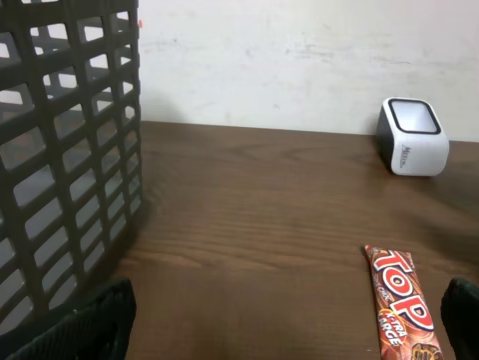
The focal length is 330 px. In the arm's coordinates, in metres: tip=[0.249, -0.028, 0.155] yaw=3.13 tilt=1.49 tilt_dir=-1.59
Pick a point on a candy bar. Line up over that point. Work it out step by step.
Candy bar: at (409, 343)
Spot straight below the gripper: below the image
Offset right in the image ≈ 0.110 m
Offset up in the image ≈ 0.085 m
Image right, in the arm's axes = (cos(yaw), sin(yaw)) = (cos(3.13), sin(3.13)) = (-1.000, 0.012)
Image up, in the arm's axes = (-sin(yaw), cos(yaw)) = (-0.012, -1.000)
Move = offset right × image right + offset up × image up = 0.110 × (-1.000, 0.012) + 0.085 × (-0.012, -1.000) = (-0.111, -0.084) m
Goal = tip + move = (0.249, -0.028) + (-0.111, -0.084) = (0.138, -0.112) m
Length of the move = √((-0.111)² + (-0.084)²) = 0.139 m
Lined up already (within 0.02 m)? 0.139 ≥ 0.02, so no
